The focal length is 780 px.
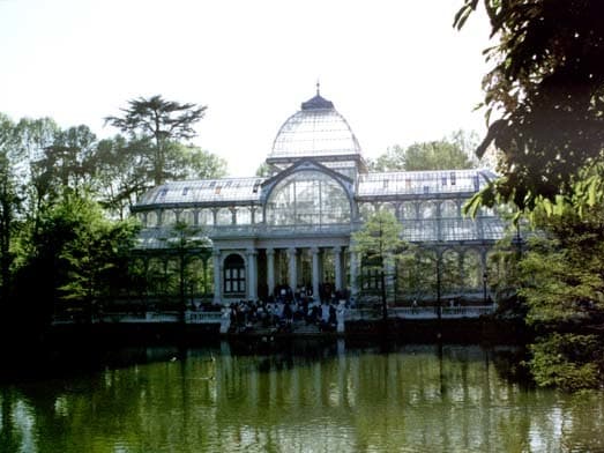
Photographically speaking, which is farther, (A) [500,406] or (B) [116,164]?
(B) [116,164]

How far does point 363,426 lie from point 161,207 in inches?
1472

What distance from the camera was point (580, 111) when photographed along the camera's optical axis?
21.2 feet

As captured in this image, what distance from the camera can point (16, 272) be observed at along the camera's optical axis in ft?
124

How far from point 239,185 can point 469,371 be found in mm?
29780

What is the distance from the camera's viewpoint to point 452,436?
16.7 m

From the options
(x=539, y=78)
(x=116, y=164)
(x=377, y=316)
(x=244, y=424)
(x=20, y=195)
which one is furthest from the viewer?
(x=116, y=164)

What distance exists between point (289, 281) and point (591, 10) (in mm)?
46297

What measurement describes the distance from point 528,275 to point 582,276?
237 cm

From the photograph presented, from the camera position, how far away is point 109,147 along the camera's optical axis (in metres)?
57.7

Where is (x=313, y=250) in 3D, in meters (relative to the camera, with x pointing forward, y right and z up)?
(49.33, 0.72, -1.49)

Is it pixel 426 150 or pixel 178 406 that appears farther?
pixel 426 150

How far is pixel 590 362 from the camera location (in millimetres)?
15519

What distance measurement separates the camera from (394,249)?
137 feet

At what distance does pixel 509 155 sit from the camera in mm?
7018

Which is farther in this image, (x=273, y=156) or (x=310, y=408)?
(x=273, y=156)

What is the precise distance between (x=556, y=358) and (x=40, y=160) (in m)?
44.3

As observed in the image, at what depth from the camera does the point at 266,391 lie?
23377 millimetres

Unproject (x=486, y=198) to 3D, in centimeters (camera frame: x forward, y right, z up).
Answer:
(719, 169, 26)

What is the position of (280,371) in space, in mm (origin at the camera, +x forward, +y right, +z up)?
(27491, -770, -5079)

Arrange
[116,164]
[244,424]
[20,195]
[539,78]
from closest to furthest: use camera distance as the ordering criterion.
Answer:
[539,78]
[244,424]
[20,195]
[116,164]

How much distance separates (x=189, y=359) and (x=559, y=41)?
27155 mm

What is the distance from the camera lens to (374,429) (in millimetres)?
17605
